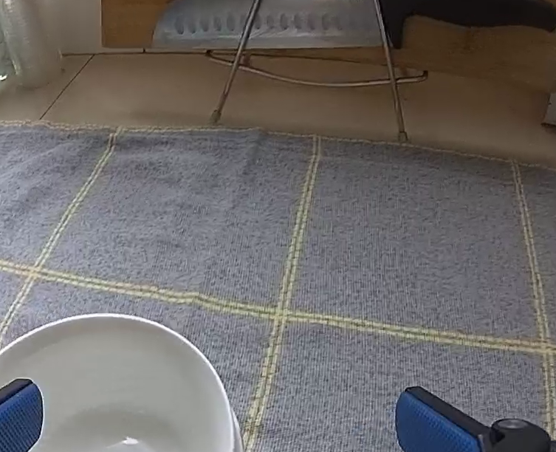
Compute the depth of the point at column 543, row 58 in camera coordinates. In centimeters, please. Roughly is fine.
Looks like 35 centimeters.
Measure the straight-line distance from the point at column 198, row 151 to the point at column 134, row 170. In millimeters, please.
That's roughly 48 millimeters.
